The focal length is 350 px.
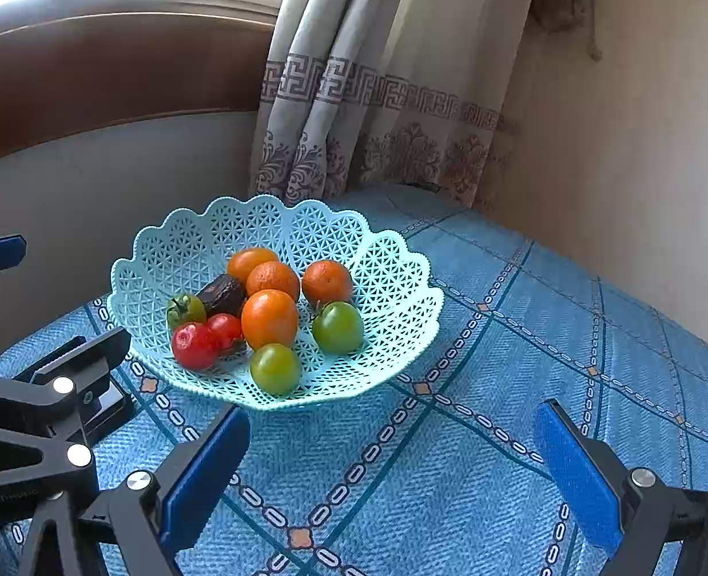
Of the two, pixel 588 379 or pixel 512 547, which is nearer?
pixel 512 547

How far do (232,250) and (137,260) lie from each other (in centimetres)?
9.2

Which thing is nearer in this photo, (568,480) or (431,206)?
(568,480)

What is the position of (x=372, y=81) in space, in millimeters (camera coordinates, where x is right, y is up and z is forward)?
(16, 251, 378)

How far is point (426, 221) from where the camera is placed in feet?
1.505

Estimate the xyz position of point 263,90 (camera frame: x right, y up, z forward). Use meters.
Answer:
(-0.105, 0.220, 0.342)

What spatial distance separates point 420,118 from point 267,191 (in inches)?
14.00

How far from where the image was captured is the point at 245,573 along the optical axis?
0.374ft

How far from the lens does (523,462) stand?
18.9 cm

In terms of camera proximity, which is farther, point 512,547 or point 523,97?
point 523,97

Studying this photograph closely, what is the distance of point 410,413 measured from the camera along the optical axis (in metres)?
0.210

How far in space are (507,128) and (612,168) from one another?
0.363 m

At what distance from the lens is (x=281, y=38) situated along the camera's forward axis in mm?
304

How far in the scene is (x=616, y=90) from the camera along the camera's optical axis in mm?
738

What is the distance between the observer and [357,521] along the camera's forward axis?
147 millimetres

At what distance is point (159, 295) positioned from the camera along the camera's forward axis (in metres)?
0.221

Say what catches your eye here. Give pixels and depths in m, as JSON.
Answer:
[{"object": "blue patterned tablecloth", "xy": [508, 442], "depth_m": 0.201}, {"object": "pale turquoise lattice basket", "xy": [394, 281], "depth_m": 0.271}, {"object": "curtain", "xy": [359, 98], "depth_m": 0.385}]

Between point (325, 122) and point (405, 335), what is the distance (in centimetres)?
23.9
